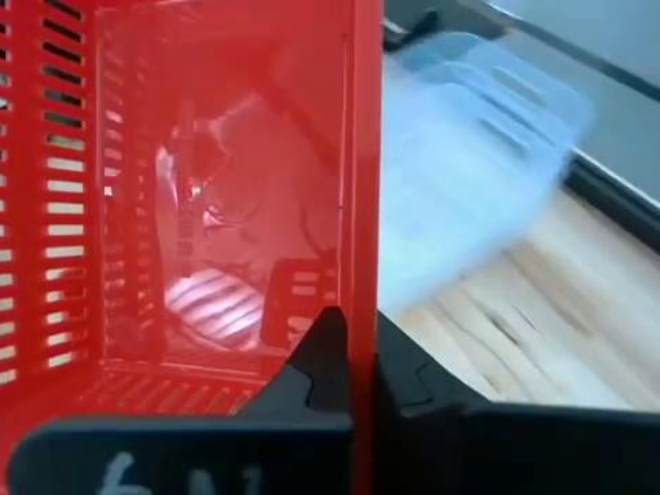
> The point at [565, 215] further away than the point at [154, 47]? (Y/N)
Y
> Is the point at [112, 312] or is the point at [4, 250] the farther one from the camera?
The point at [112, 312]
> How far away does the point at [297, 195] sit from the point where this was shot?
0.173 m
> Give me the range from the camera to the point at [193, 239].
0.178 m
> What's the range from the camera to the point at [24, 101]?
0.151 m
